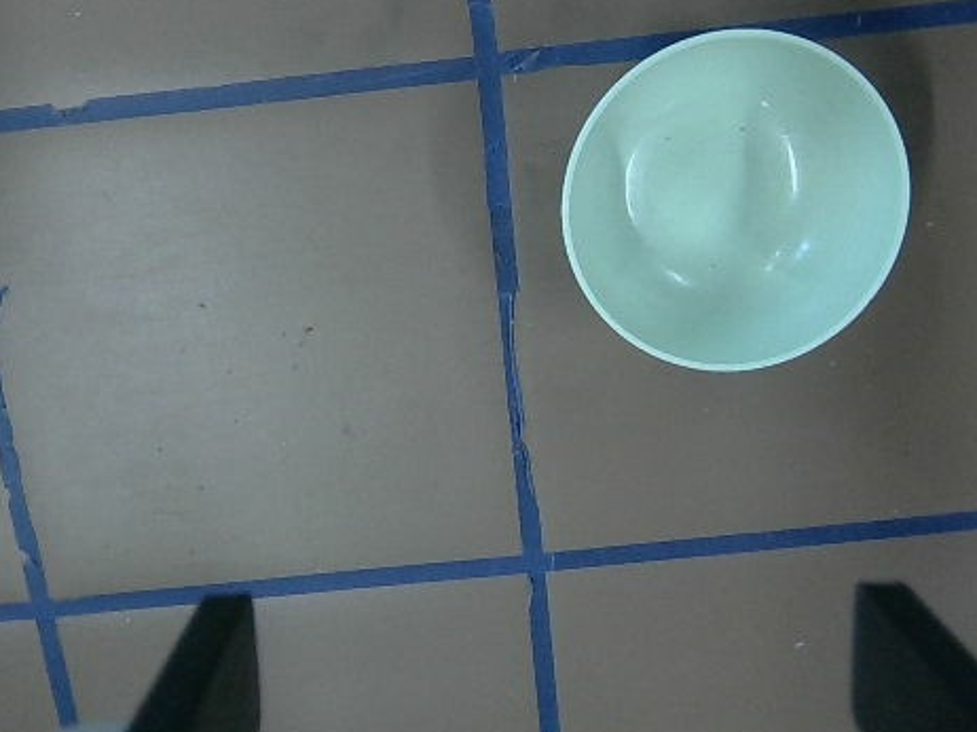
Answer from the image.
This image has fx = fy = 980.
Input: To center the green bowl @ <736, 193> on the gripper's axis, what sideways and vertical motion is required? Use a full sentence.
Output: Aligning the claw with the green bowl @ <736, 193> in the gripper frame takes 10.3cm to the right and 5.4cm up.
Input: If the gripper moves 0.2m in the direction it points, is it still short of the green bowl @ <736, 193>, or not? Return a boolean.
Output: True
